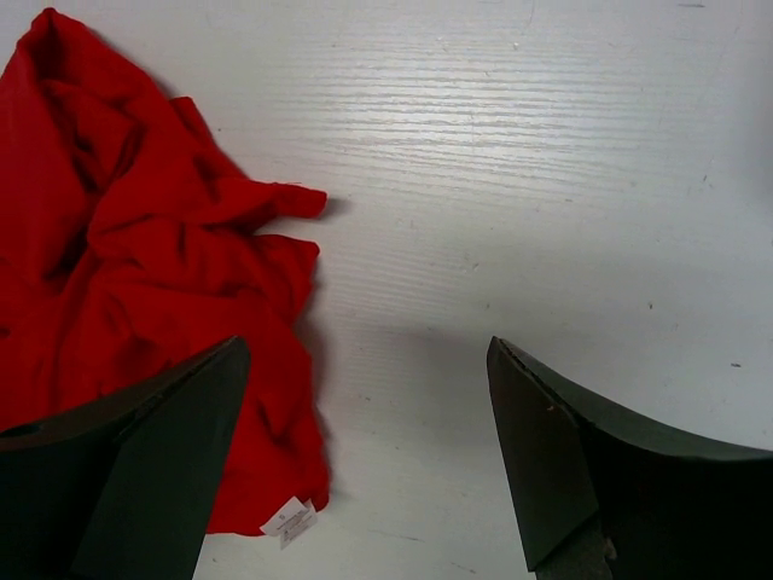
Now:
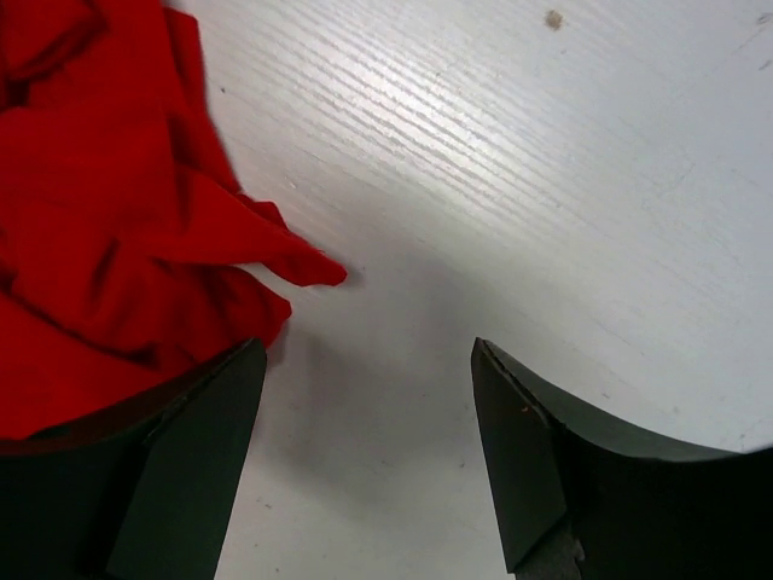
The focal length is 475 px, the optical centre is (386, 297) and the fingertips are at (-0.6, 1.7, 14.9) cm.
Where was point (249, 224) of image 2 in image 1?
[253, 188]
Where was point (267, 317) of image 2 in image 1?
[300, 254]
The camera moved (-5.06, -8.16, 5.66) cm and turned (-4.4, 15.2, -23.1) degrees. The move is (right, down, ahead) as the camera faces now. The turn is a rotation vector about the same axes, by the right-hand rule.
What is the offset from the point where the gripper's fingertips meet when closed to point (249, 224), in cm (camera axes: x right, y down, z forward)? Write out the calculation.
Match in image 1: (253, 188)
Lens distortion: small
With the camera's turn undone = (253, 188) rotated by (4.4, -15.2, 23.1) degrees = (172, 59)
Shift in y = 59 - 224 = -165 px
Pixels from centre = 59 - 297 = -238 px
Depth = (focal length * move down - pixels from centre * move ahead) / shift = (475 * (-8.16) - (-238) * 5.66) / (-165) = (-3876 - (-1347.08)) / (-165) = -2528.92 / (-165) = 15.3 cm
Right of the camera = (x - centre x) * depth / focal length = (249 - 386) * 15.3 / 475 = -4.4 cm
Down from the camera = (y - centre y) * depth / focal length = (224 - 297) * 15.3 / 475 = -2.4 cm
From the fingertips = (right, down, depth) - fingertips = (-4.4, -2.4, 15.3) - (-0.6, 1.7, 14.9) = (-3.8, -4.1, 0.4) cm
If I closed now, would that point be between the fingertips? no
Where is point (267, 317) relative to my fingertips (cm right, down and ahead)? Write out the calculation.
Match in image 1: (300, 254)
Lens distortion: small
With the camera's turn undone = (300, 254) rotated by (4.4, -15.2, 23.1) degrees = (196, 152)
Shift in y = 152 - 317 = -165 px
Pixels from centre = 152 - 297 = -145 px
Depth = (focal length * move down - pixels from centre * move ahead) / shift = (475 * (-8.16) - (-145) * 5.66) / (-165) = (-3876 - (-820.7)) / (-165) = -3055.3 / (-165) = 18.5 cm
Right of the camera = (x - centre x) * depth / focal length = (267 - 386) * 18.5 / 475 = -4.6 cm
Down from the camera = (y - centre y) * depth / focal length = (317 - 297) * 18.5 / 475 = 0.8 cm
From the fingertips = (right, down, depth) - fingertips = (-4.6, 0.8, 18.5) - (-0.6, 1.7, 14.9) = (-4.0, -0.9, 3.6) cm
If I closed now, would that point be between the fingertips? no
